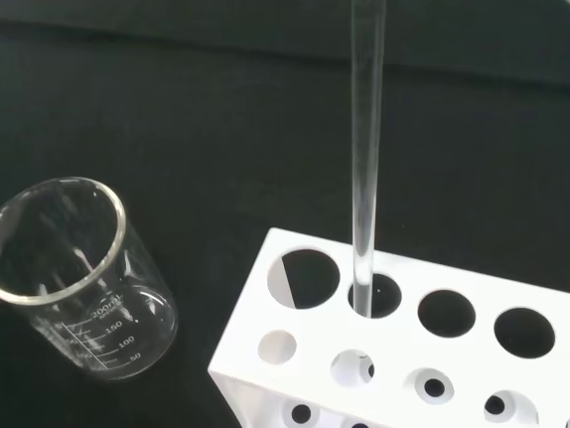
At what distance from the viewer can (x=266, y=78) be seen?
46.8 centimetres

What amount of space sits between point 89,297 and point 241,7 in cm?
34.0

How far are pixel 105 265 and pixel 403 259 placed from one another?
5.05 inches

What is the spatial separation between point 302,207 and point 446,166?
9.7 centimetres

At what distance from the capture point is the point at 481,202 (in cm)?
37.5

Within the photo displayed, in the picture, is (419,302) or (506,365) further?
(419,302)

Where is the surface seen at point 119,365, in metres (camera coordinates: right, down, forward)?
(-0.087, 0.080, 0.322)

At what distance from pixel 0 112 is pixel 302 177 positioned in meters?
0.254

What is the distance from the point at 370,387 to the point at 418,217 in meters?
0.167

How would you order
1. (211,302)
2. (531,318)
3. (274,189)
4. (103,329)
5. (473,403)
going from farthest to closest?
(274,189), (211,302), (103,329), (531,318), (473,403)

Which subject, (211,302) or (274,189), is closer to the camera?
(211,302)

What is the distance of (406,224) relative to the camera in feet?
1.221

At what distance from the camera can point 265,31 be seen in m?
0.503

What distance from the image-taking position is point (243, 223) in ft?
1.275

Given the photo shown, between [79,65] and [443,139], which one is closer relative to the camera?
[443,139]

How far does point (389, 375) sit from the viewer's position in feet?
0.751

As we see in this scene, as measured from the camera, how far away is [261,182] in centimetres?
40.7

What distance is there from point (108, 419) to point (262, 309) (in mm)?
130

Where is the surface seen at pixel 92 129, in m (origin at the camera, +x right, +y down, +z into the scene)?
(-0.144, -0.063, 0.459)

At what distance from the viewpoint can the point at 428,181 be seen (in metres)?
0.389

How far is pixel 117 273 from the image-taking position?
275 mm

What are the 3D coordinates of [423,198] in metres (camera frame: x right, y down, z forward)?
(0.087, -0.010, 0.382)

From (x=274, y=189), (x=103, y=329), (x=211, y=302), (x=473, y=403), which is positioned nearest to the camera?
(x=473, y=403)
